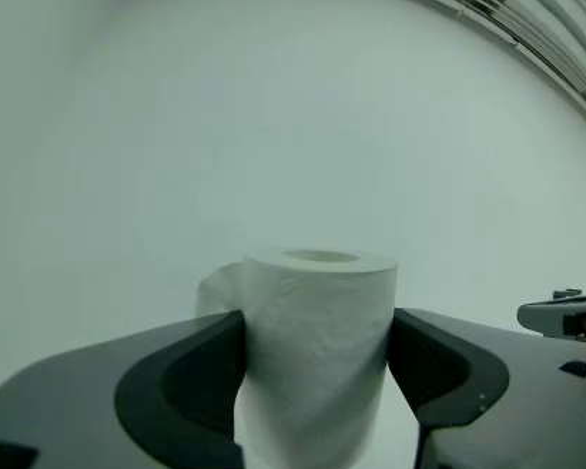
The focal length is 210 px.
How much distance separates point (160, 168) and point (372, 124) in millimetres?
619

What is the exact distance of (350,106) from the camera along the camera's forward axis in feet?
1.860

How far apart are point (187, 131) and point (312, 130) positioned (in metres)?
0.351

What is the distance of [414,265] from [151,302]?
69.7 cm

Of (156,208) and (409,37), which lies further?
(409,37)

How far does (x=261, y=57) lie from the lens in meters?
0.565

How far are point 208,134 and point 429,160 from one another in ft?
2.180

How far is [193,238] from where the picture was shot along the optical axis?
0.515 meters

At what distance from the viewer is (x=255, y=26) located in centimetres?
57.6

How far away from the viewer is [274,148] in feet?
1.781

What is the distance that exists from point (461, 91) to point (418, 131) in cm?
37.3

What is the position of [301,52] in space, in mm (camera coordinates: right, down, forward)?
(15, -608, 575)

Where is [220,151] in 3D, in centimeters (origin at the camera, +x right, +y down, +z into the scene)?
(-19.5, -21.5, 53.4)

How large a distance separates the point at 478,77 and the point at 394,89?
0.563 meters

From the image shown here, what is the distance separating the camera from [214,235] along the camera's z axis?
519 mm

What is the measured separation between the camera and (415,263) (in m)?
0.542

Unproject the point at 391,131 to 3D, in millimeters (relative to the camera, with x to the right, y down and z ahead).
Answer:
(297, -312, 568)

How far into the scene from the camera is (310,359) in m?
0.067

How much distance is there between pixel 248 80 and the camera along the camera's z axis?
55.6 cm

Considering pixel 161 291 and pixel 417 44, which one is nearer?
pixel 161 291
